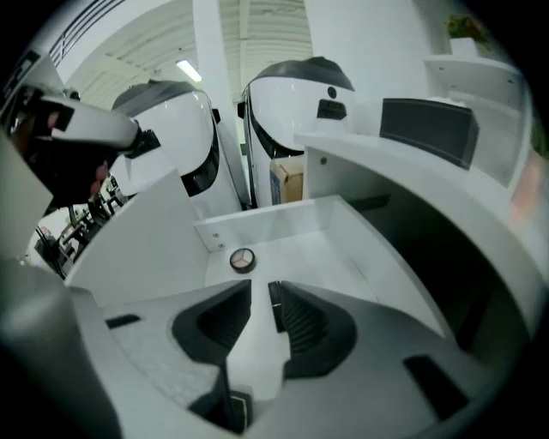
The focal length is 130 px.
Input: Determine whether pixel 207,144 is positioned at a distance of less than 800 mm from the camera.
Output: yep
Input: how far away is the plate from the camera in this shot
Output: plate not found
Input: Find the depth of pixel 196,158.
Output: approx. 443 mm
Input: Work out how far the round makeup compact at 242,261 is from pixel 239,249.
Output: approx. 29 mm
